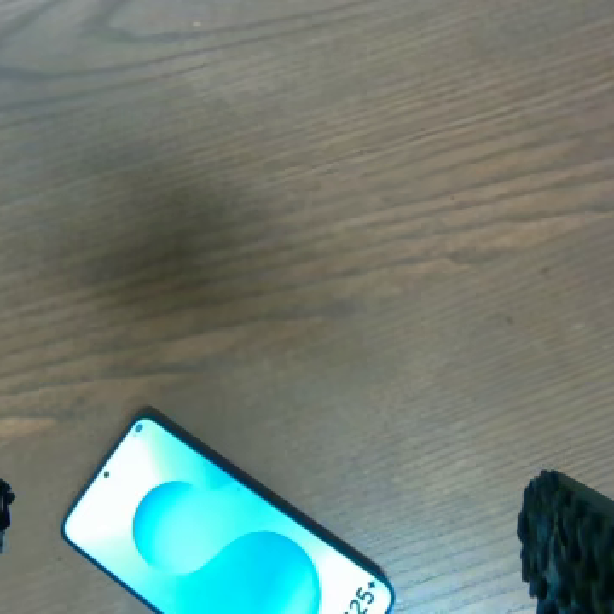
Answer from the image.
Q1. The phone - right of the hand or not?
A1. no

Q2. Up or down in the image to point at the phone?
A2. down

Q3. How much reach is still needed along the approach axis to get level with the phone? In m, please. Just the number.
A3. 0.127

